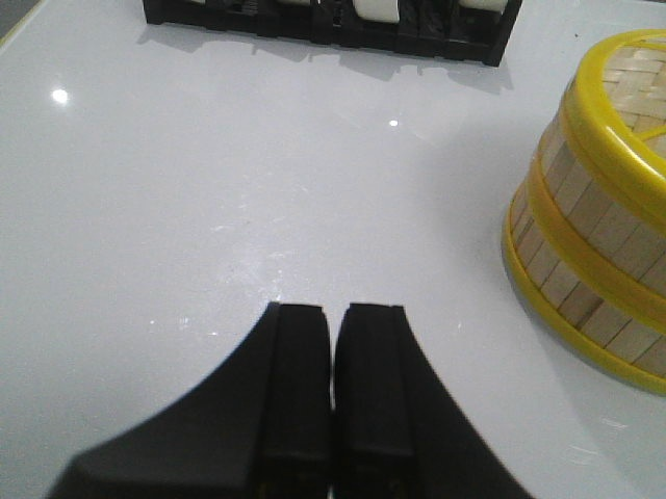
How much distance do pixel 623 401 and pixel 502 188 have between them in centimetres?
19.4

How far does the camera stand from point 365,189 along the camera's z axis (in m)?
0.435

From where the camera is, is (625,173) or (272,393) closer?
(272,393)

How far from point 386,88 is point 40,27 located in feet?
1.239

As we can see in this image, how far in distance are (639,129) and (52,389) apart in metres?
0.361

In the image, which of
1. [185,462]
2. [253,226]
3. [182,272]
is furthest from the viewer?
[253,226]

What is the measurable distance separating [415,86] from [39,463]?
45.8 cm

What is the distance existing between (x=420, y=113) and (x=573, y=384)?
0.290 m

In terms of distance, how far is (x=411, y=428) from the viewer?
0.078 meters

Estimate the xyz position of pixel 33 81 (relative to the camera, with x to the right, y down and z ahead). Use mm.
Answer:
(-286, -138, 490)

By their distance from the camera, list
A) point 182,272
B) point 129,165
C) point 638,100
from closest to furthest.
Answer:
point 638,100, point 182,272, point 129,165

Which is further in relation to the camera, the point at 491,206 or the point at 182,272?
the point at 491,206

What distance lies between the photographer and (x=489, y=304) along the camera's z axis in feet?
1.206

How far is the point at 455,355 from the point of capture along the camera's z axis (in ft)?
1.109

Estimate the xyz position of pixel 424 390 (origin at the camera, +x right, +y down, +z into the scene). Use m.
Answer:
(0.015, 0.028, 0.087)

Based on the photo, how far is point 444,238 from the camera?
40.5cm

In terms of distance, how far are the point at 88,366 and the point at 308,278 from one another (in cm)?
14.9

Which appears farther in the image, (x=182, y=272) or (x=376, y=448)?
(x=182, y=272)

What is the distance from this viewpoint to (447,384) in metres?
0.324

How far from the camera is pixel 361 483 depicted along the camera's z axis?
7.5 cm

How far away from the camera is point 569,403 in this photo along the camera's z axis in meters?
0.323

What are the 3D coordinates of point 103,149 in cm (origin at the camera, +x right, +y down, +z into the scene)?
(-19.6, -6.6, 43.8)

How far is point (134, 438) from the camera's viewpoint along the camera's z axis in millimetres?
69
